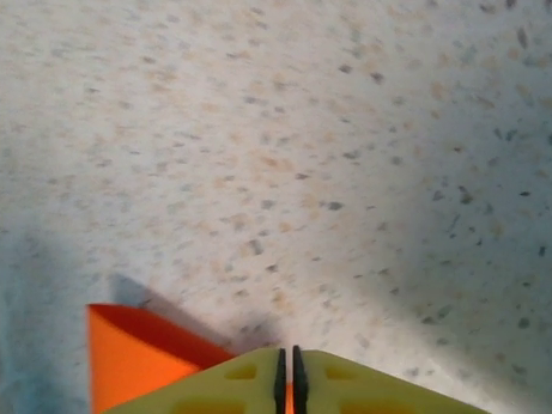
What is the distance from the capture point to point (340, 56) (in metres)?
0.11

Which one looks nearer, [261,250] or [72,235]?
[261,250]

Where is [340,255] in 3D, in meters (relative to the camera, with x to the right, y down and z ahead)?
(0.016, 0.012, 0.114)

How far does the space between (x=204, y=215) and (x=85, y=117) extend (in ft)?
0.23

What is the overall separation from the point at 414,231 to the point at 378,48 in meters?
0.04

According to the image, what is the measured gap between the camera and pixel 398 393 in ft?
0.23

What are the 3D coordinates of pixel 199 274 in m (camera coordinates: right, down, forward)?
(-0.024, 0.021, 0.145)

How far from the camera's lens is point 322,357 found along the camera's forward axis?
0.08m

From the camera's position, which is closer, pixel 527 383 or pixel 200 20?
pixel 527 383

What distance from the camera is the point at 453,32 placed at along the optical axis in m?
0.09

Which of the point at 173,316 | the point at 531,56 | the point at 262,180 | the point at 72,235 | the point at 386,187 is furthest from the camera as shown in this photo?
the point at 72,235

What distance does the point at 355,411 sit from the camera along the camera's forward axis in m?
0.07

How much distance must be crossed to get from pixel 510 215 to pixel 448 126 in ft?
0.07

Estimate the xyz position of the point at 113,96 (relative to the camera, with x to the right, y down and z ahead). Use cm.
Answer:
(-5.7, -3.9, 16.4)

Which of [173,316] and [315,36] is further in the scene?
[173,316]

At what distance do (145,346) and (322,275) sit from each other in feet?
0.21

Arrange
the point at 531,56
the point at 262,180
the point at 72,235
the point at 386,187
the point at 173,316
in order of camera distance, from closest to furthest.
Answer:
the point at 531,56
the point at 386,187
the point at 262,180
the point at 173,316
the point at 72,235

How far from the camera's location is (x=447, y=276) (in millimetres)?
98

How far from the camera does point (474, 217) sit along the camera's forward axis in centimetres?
9.3

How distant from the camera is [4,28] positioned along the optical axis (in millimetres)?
211

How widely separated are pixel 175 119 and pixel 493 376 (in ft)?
0.36

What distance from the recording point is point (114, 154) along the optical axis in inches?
6.56

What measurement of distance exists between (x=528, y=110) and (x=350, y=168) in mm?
39
